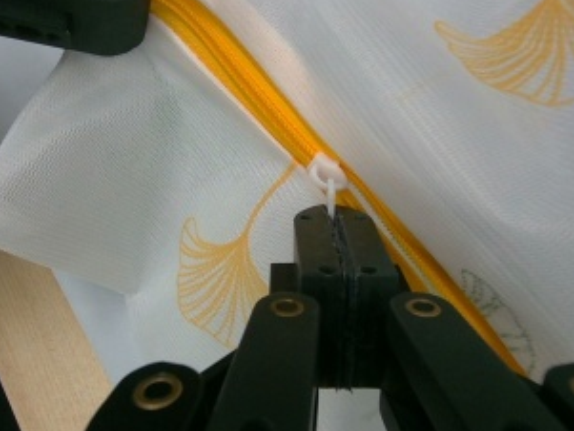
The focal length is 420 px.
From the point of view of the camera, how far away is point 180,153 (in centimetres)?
12.8

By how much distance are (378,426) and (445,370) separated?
0.07 m

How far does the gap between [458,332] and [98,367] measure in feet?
0.49

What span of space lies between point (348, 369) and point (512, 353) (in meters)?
0.07

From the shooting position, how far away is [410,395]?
6.5cm

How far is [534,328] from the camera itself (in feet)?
0.40

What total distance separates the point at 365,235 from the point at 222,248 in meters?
0.07

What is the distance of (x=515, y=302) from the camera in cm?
12.5

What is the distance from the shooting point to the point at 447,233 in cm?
13.3

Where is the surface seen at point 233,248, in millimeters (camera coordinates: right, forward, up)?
(-18, 144, -12)

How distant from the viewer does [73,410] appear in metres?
0.16

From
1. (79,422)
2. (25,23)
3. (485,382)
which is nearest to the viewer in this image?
(485,382)

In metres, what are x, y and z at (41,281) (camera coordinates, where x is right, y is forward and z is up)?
(-0.109, 0.184, -0.029)

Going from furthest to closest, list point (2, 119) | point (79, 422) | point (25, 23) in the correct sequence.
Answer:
point (2, 119) > point (79, 422) > point (25, 23)

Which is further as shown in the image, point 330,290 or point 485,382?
point 330,290

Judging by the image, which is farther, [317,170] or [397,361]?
[317,170]

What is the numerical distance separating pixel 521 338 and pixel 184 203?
11.1 centimetres

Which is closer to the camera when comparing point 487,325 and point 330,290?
point 330,290

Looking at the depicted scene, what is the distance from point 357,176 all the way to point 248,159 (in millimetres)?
37

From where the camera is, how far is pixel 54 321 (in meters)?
0.18

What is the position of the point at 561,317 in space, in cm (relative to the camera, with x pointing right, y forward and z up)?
(8.1, 12.1, -3.0)

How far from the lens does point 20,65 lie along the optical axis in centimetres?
19.8

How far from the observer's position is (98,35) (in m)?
0.12
